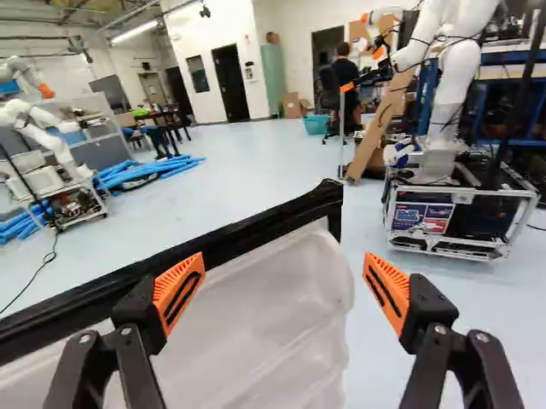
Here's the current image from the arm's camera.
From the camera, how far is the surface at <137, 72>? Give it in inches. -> 241.4 inches
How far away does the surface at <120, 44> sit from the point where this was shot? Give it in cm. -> 556.8 centimetres
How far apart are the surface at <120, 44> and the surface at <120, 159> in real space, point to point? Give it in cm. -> 522.9 centimetres
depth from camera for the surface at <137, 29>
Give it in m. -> 5.401 metres
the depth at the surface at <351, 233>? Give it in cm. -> 143.4 centimetres
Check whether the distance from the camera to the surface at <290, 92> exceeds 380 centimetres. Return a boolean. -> True
